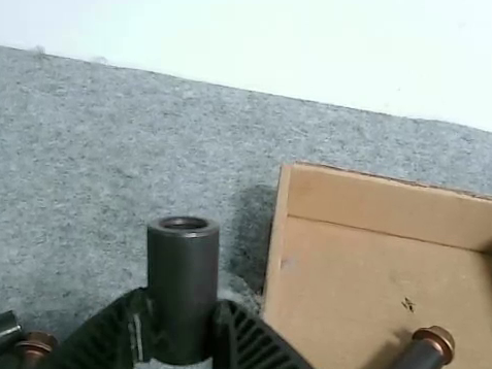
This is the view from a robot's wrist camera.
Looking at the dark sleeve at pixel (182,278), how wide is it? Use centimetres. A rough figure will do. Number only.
2
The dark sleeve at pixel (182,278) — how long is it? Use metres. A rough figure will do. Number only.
0.04
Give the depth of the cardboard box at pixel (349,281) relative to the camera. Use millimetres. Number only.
273
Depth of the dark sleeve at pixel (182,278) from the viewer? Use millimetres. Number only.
119
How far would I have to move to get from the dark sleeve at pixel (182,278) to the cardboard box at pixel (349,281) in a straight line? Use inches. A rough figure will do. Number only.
7
